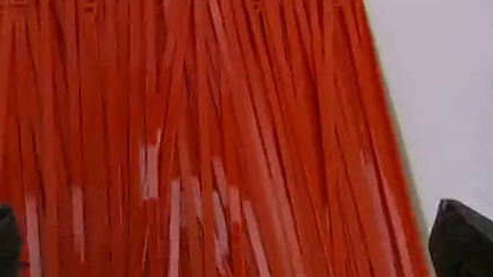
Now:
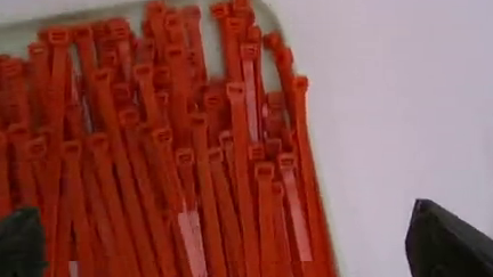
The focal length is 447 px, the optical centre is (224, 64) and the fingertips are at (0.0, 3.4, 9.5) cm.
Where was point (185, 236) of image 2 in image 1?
[270, 17]
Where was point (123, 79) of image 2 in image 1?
out of view
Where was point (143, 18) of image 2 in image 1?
out of view
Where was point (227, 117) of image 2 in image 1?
out of view
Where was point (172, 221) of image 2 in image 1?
[261, 8]
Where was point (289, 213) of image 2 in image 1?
[343, 16]
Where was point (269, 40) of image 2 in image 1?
out of view
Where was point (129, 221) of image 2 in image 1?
[231, 0]
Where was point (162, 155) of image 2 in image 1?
out of view
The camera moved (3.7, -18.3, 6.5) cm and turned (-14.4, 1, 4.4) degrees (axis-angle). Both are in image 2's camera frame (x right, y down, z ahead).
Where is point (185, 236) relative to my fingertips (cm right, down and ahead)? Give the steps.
Same point in image 1: (270, 17)
Lens distortion: small
With the camera's turn undone = (270, 17) rotated by (14.4, -1, -4.4) degrees = (256, -105)
Disparity in y = -105 − 236 = -341 px
Pixels from centre = -105 − 64 = -169 px
Depth = (focal length × move down − pixels from centre × move ahead) ÷ disparity = (447 × (-18.3) − (-169) × 6.5) ÷ (-341) = (-8180.1 − (-1098.5)) ÷ (-341) = -7081.6 ÷ (-341) = 20.8 cm
Right of the camera = (x − centre x) × depth ÷ focal length = (185 − 224) × 20.8 ÷ 447 = -1.8 cm
Down from the camera = (y − centre y) × depth ÷ focal length = (236 − 64) × 20.8 ÷ 447 = 8.0 cm
From the fingertips = (right, down, depth) − fingertips = (-1.8, 8.0, 20.8) − (0.0, 3.4, 9.5) = (-1.8, 4.6, 11.3) cm
Between the fingers? no
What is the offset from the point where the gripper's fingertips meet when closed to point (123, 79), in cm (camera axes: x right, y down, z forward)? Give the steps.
Same point in image 1: out of view, so can't triangulate
Depth ≈ 21.7 cm
Right of the camera = (x − centre x) × depth ÷ focal length = (123 − 224) × 21.7 ÷ 447 = -4.9 cm
Down from the camera = (y − centre y) × depth ÷ focal length = (79 − 64) × 21.7 ÷ 447 = 0.7 cm
From the fingertips = (right, down, depth) − fingertips = (-4.9, 0.7, 21.7) − (0.0, 3.4, 9.5) = (-4.9, -2.7, 12.2) cm
Between the fingers? no
